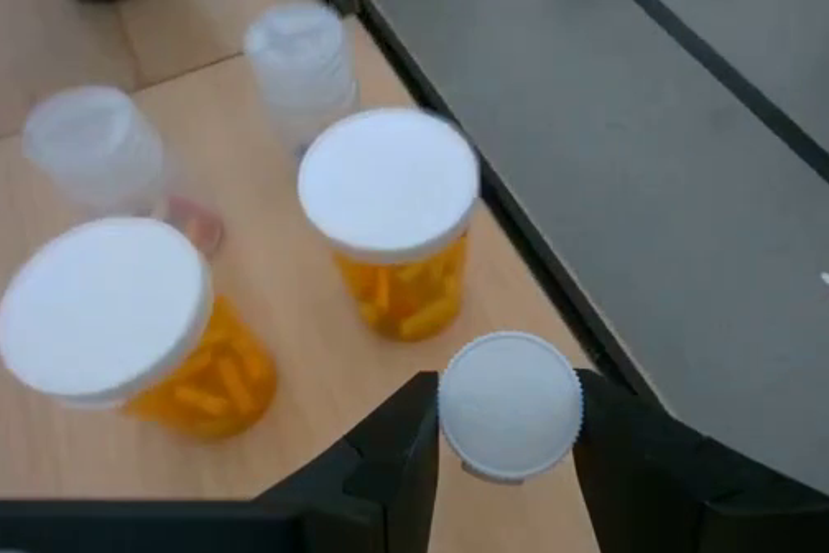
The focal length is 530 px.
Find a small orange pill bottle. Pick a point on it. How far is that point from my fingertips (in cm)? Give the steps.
Where the fingertips would meet: at (500, 388), depth: about 10.9 cm
Small orange pill bottle: at (120, 334), depth: about 11.2 cm
Ahead = object depth - fingertip depth = 11.2 - 10.9 = 0.3 cm
Right of the fingertips: about -8.0 cm
Down from the fingertips: about -1.1 cm
Straight-line distance = sqrt(ahead^2 + right^2 + down^2) = sqrt(0.3^2 + (-8.0)^2 + (-1.1)^2) = 8.1 cm
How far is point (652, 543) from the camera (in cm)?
6.9
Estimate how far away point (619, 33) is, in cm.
149.0
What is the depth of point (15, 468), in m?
0.165
